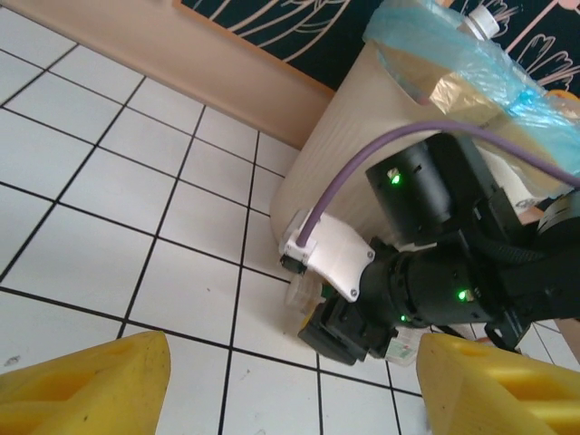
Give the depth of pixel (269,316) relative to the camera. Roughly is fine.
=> About 15 in.
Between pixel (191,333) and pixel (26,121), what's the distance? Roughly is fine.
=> Around 12 in.
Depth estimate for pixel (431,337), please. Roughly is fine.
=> 3 in.
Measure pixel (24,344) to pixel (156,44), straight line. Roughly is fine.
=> About 19 in apart.
